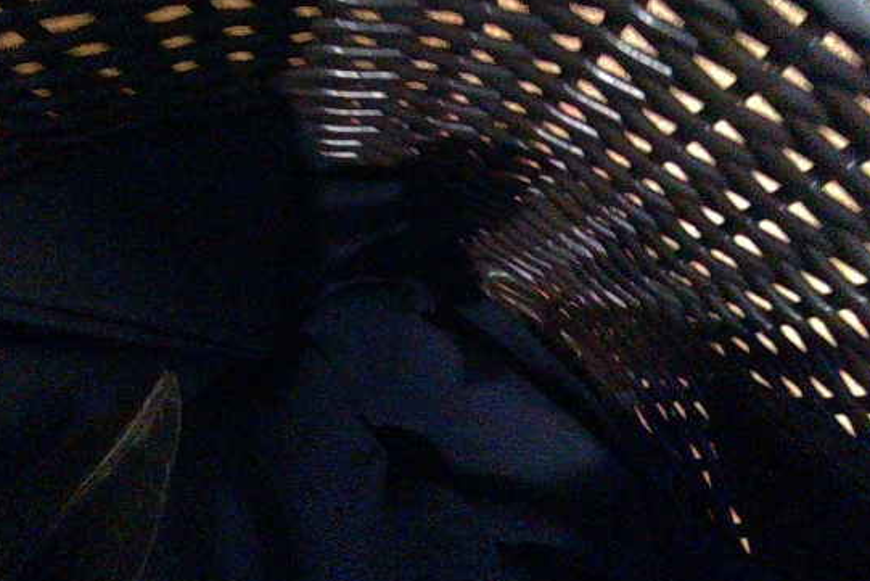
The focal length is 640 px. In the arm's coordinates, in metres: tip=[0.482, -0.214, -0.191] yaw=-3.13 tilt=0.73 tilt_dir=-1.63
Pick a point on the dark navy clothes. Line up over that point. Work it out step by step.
Dark navy clothes: at (393, 393)
Where the gripper would land: (383, 377)
Error right in the picture ~ 0.003 m
Error up in the picture ~ -0.005 m
Picture right, in the arm's axes = (cos(yaw), sin(yaw)) = (cos(-3.13), sin(-3.13)) = (-1.000, -0.012)
Picture up, in the arm's axes = (-sin(yaw), cos(yaw)) = (0.012, -1.000)
Move = error right * picture right + error up * picture up = 0.003 * (-1.000, -0.012) + (-0.005) * (0.012, -1.000) = (-0.003, 0.005) m
New position = tip + move = (0.482, -0.214) + (-0.003, 0.005) = (0.479, -0.209) m
Distance to move = sqrt((-0.003)**2 + 0.005**2) = 0.006 m
Lined up before moving (within 0.02 m)? 0.006 < 0.02, so yes
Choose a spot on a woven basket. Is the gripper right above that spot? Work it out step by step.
Woven basket: at (584, 55)
Where the gripper would land: (383, 377)
Error right in the picture ~ 0.036 m
Error up in the picture ~ 0.066 m
Picture right, in the arm's axes = (cos(yaw), sin(yaw)) = (cos(-3.13), sin(-3.13)) = (-1.000, -0.012)
Picture up, in the arm's axes = (-sin(yaw), cos(yaw)) = (0.012, -1.000)
Move = error right * picture right + error up * picture up = 0.036 * (-1.000, -0.012) + 0.066 * (0.012, -1.000) = (-0.035, -0.066) m
New position = tip + move = (0.482, -0.214) + (-0.035, -0.066) = (0.447, -0.280) m
Distance to move = sqrt((-0.035)**2 + (-0.066)**2) = 0.075 m
Lined up (within 0.02 m)? 0.075 >= 0.02, so no
